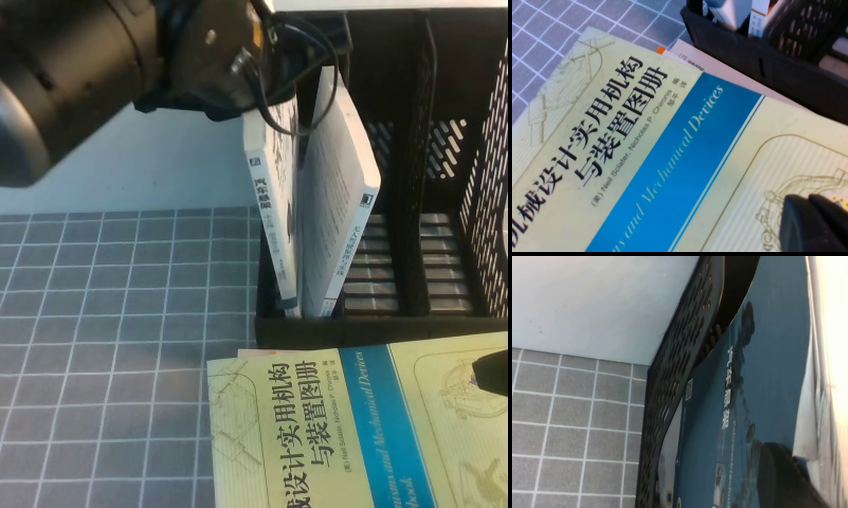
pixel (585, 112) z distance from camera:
9.0 inches
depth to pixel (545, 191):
8.3 inches
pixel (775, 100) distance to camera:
7.4 inches
